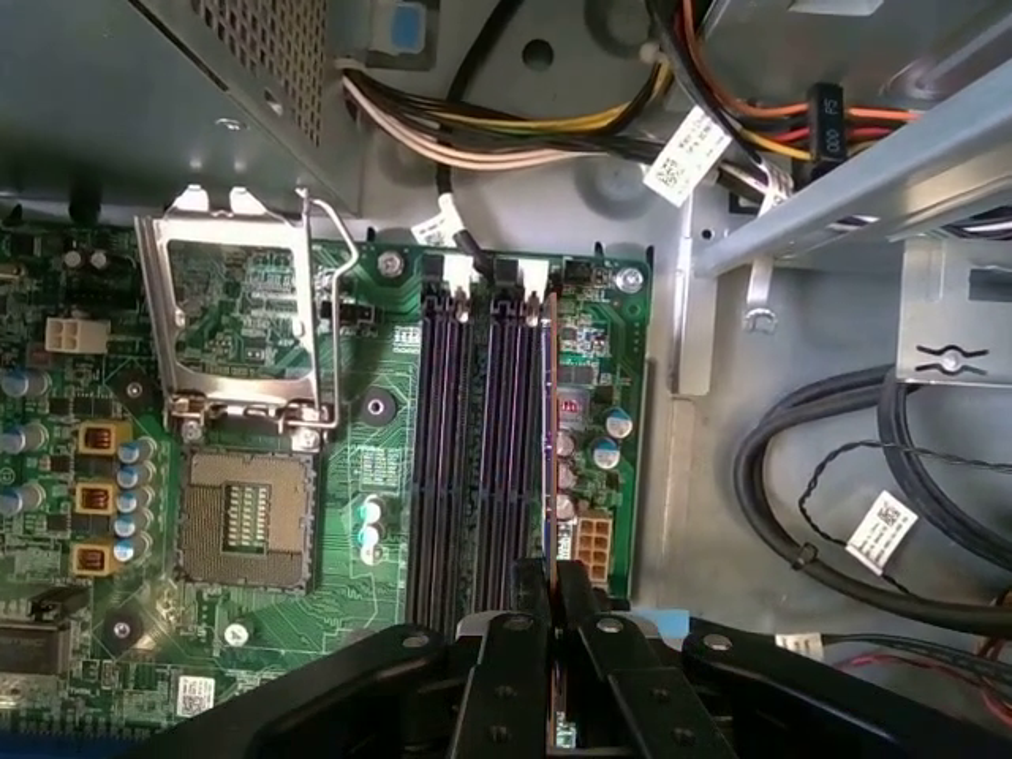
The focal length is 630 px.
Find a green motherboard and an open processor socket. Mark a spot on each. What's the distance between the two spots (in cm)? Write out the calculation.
Green motherboard: pixel (372, 476), depth: about 19.2 cm
Open processor socket: pixel (239, 513), depth: about 19.1 cm
Difference in the image plane: about 4.3 cm
Depth difference = 19.2 - 19.1 = 0.1 cm
Straight-line distance = sqrt(difference in the image plane^2 + depth difference^2) = sqrt(4.3^2 + 0.1^2) = 4.3 cm
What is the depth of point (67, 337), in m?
0.18
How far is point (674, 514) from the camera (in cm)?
20.5
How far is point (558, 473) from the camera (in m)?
0.18
